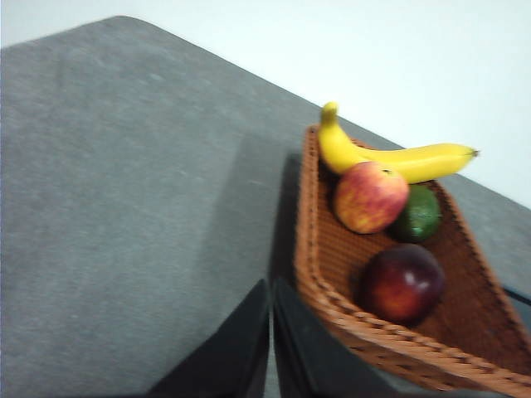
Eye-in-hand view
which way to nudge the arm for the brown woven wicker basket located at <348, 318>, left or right For alignment with the brown woven wicker basket located at <348, 318>, the direction of travel is right.
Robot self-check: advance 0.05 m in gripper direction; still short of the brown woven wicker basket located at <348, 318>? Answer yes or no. Yes
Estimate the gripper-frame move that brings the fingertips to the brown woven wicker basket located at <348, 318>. In the gripper's frame, the offset from the fingertips to the brown woven wicker basket located at <348, 318> is 0.044 m right, 0.072 m down and 0.077 m forward.
